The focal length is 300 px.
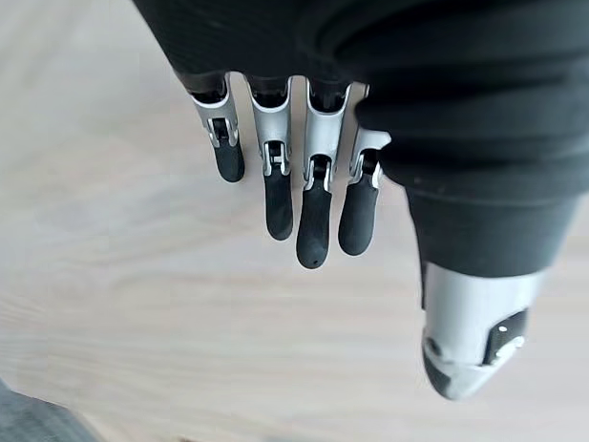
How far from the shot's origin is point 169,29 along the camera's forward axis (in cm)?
7.1

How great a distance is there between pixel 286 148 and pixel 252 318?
0.486 feet

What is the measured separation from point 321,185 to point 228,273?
0.117 meters

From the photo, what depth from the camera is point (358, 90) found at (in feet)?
0.457

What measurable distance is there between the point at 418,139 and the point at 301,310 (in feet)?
0.597

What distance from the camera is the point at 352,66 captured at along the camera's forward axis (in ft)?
0.206

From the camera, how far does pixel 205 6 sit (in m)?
0.063

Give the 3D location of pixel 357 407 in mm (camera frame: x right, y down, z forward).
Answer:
(51, 152, 236)

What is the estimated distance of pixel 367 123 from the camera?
0.225 feet

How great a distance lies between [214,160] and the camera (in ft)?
0.651

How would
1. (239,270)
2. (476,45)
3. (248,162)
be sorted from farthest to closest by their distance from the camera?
(239,270), (248,162), (476,45)

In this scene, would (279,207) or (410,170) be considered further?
(279,207)

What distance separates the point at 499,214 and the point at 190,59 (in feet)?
0.272

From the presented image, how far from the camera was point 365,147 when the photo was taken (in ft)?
0.441

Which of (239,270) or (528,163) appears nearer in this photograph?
(528,163)

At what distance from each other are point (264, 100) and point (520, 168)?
10.6 cm

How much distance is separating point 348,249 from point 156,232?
6.46 inches

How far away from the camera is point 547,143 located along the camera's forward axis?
0.051m

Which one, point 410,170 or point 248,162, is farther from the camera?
point 248,162

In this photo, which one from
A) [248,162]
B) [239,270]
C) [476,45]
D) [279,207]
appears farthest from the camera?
[239,270]

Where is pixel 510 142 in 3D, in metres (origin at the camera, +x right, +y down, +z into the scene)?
(0.036, -0.013, 0.051)

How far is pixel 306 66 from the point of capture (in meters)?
0.075

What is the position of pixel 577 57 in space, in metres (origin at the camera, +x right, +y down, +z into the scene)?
(0.043, -0.025, 0.046)
